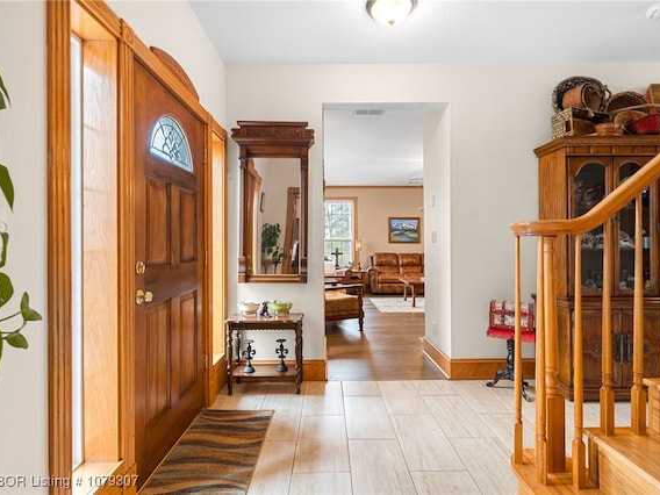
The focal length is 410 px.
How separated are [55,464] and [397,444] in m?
1.71

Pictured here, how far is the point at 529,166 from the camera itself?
3.47 m

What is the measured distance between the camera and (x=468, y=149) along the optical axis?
349 cm

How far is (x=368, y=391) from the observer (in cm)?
323

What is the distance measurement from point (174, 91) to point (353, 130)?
3526 millimetres

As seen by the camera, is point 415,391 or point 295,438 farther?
point 415,391

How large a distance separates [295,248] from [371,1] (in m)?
1.84

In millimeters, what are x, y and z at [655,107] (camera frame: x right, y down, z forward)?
(2473, -1063, 3145)

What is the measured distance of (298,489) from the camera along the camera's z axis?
6.36 ft

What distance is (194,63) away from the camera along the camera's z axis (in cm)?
271

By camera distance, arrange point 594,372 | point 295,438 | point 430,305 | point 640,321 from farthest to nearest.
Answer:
1. point 430,305
2. point 594,372
3. point 295,438
4. point 640,321

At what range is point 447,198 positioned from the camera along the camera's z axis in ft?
11.6

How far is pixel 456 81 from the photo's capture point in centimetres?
349

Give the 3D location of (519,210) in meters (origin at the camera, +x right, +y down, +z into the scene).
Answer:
(1.59, -0.31, 3.47)

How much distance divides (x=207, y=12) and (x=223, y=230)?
1.55m

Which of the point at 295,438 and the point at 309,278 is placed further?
the point at 309,278

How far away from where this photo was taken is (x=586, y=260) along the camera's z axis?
3176mm

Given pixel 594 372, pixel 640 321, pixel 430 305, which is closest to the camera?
pixel 640 321

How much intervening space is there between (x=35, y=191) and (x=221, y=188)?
2.13m

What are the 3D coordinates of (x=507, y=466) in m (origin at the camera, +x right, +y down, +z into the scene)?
(0.91, 1.12, 2.12)

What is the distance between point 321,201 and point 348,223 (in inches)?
267

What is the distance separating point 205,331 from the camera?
287cm
